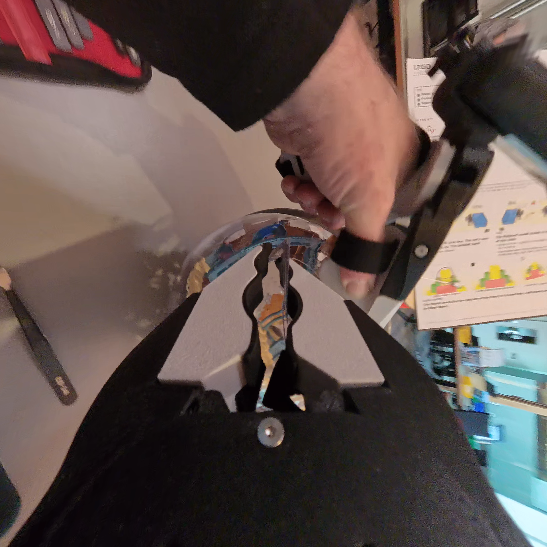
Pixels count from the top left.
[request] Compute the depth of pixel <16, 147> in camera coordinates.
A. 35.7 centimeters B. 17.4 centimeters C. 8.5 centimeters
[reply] B.
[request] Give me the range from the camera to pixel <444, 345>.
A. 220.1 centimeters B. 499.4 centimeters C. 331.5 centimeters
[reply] B.
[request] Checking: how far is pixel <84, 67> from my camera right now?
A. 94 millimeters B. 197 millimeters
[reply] B.
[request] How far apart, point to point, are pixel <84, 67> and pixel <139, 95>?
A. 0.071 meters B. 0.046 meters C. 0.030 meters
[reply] B.
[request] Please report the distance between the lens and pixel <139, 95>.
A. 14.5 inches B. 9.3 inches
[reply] B.
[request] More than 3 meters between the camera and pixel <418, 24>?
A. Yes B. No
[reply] B.
